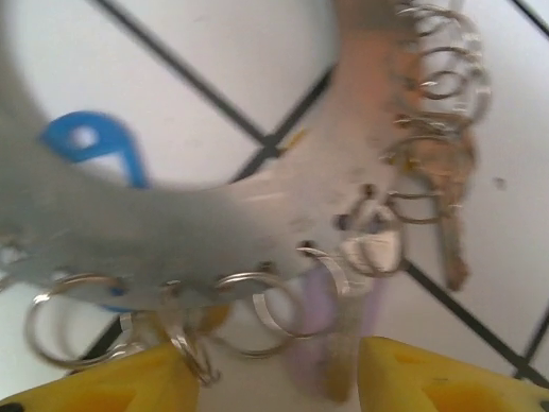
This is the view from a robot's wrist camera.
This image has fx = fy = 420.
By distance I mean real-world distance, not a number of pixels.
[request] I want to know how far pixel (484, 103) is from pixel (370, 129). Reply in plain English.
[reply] The vector from pixel (484, 103) to pixel (370, 129) has a length of 0.047 metres.
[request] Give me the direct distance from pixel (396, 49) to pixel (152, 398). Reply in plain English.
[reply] Pixel (396, 49) and pixel (152, 398) sit about 0.111 metres from each other.
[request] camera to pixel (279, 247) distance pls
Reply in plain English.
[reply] The photo places pixel (279, 247) at a depth of 0.108 metres.
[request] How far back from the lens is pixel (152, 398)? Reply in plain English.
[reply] The z-distance from the camera to pixel (152, 398) is 0.065 metres.
